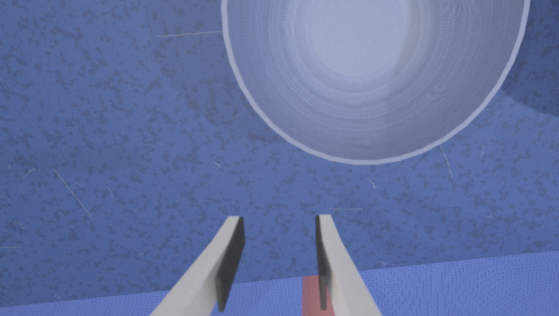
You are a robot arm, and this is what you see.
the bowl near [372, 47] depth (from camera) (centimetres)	22.7
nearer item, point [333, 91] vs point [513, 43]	point [513, 43]
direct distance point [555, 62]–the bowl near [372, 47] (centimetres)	13.8
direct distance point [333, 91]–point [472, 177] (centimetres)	13.9
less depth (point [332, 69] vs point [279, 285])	point [332, 69]
